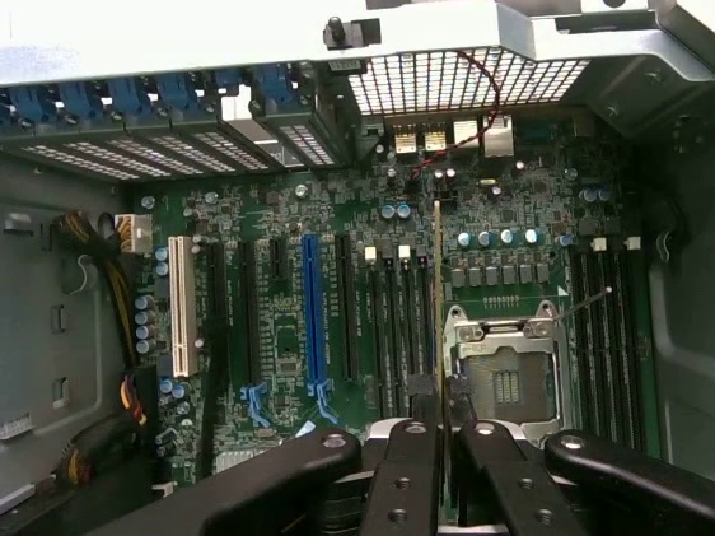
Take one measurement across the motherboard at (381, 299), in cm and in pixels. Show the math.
Physical size ≈ 32.0 cm
Edges: (137, 315), (645, 282)
Size in pixels = √((645 - 137)² + (315 - 282)²) = 509 px
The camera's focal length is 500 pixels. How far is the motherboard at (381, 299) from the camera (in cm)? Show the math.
Distance = focal length × physical size / size in pixels = 500 × 32.0 / 509 = 31.4 cm
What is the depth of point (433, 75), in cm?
23.6
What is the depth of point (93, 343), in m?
0.289
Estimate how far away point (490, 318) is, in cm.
31.3
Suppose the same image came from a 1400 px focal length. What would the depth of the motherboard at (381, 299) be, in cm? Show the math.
Distance = focal length × physical size / size in pixels = 1400 × 32.0 / 509 = 88.0 cm
